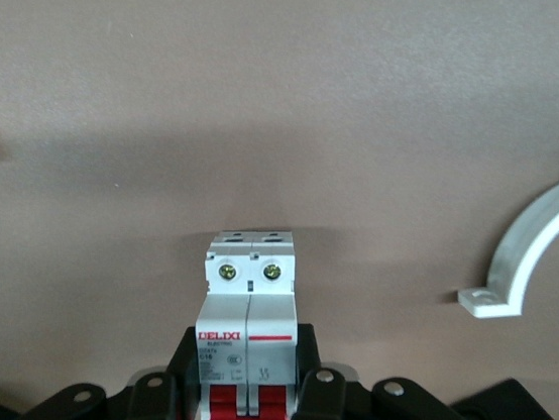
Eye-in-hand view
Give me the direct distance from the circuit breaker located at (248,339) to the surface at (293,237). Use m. about 0.068 metres
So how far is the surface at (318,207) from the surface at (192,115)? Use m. about 0.074 metres
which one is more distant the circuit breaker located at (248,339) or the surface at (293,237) the surface at (293,237)
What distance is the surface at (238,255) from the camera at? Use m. about 0.154 metres
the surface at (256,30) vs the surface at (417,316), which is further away the surface at (417,316)
